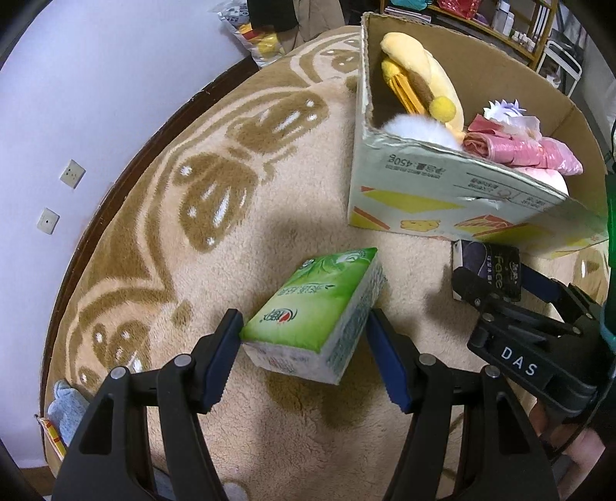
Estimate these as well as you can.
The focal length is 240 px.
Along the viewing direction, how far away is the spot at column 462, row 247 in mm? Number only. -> 154
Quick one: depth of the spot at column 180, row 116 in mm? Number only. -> 818
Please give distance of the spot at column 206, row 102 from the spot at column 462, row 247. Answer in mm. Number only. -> 1158
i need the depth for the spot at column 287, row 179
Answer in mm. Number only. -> 199
